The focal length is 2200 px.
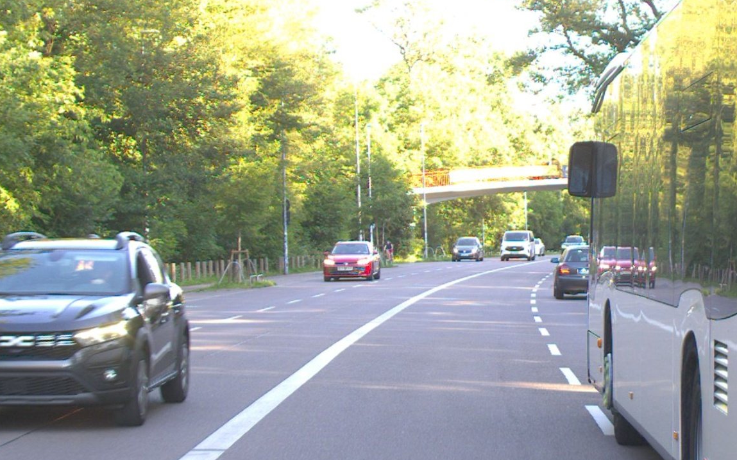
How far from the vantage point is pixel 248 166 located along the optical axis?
229ft

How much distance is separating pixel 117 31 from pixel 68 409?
50.6 m

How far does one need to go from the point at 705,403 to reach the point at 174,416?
851 centimetres

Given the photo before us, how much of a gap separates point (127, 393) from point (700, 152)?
306 inches

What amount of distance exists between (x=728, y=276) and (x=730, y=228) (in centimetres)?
22

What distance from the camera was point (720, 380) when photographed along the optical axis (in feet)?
33.8

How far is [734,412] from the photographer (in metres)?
9.85

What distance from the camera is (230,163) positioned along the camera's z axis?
6941cm

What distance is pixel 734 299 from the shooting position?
9543 mm

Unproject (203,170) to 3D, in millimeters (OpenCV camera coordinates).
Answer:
(-5225, -1860, 69551)

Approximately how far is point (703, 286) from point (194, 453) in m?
6.25

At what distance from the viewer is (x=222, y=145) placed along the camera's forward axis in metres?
71.8

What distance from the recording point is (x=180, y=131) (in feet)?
222

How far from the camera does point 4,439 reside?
57.6 ft

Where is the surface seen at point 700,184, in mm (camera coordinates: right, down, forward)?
(1726, -233, 11404)

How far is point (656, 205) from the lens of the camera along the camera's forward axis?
1399cm

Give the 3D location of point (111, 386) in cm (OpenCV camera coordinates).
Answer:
(-209, 127, 1793)

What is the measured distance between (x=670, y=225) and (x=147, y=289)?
8159 millimetres
